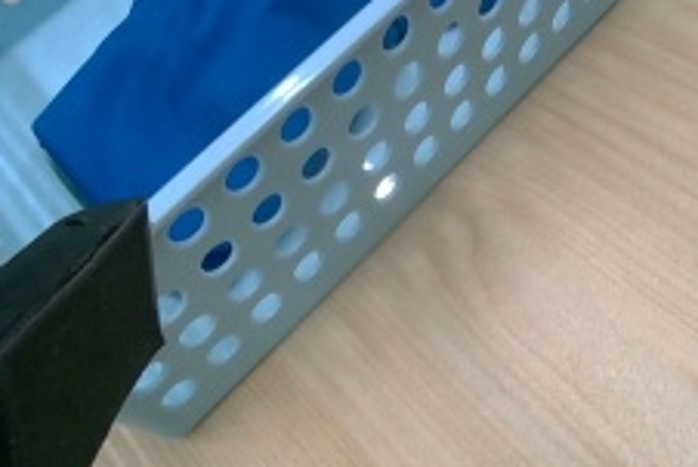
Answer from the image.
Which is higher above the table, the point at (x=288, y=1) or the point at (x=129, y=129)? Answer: The point at (x=288, y=1)
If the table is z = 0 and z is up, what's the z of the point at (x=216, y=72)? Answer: 2.7cm
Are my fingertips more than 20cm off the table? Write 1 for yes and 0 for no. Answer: 0
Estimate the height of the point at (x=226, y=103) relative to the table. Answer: 2.4cm
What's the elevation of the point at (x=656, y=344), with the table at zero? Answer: 0.0cm
